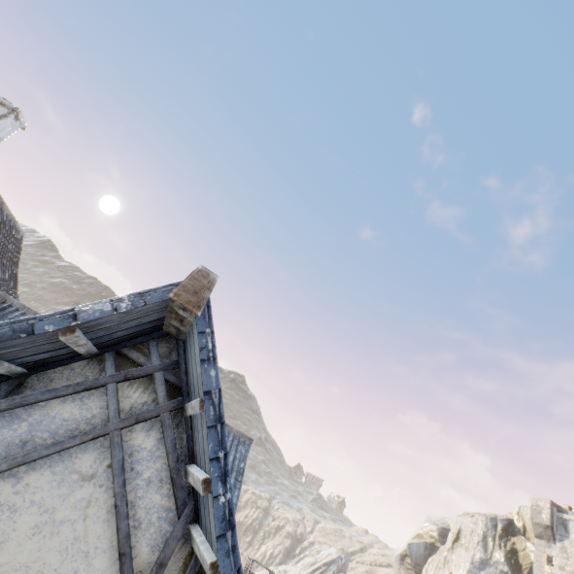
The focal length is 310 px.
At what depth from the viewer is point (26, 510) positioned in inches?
77.6

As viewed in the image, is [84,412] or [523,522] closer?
[84,412]

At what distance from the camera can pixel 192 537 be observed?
7.00 ft

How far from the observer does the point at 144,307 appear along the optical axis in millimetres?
1966

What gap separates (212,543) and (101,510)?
92 cm

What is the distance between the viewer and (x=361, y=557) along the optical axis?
58412 mm

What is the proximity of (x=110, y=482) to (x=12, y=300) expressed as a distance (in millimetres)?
8398

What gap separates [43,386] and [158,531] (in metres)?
1.37

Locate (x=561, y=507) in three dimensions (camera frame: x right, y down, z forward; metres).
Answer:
(21.78, 17.61, 25.04)

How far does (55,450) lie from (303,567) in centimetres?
5880

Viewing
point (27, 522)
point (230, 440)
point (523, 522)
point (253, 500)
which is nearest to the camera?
point (27, 522)

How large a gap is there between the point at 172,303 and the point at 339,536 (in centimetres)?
8362

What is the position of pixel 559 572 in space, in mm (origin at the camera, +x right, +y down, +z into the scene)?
(19901, 20955, 22955)

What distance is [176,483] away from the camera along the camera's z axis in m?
2.32

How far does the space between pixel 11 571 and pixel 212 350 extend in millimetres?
1826

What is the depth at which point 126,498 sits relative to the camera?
86.0 inches

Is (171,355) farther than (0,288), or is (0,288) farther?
(0,288)

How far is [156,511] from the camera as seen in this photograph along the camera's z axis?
2.24 meters

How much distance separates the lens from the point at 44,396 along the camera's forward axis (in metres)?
2.20

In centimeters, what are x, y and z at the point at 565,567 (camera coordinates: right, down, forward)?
(2017, 2044, 2280)

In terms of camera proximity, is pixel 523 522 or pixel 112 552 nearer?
pixel 112 552

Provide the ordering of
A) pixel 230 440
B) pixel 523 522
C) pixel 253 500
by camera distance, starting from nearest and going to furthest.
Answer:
1. pixel 230 440
2. pixel 523 522
3. pixel 253 500

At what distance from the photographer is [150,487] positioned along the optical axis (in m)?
2.28
